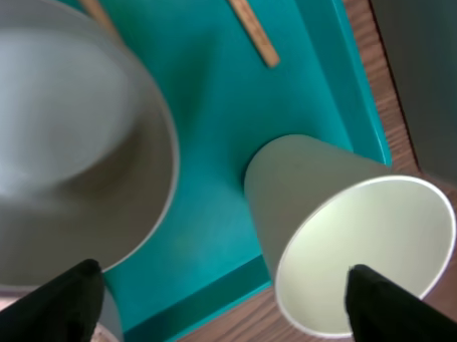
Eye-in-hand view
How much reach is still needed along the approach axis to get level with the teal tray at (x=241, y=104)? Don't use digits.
four inches

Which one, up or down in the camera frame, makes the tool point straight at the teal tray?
up

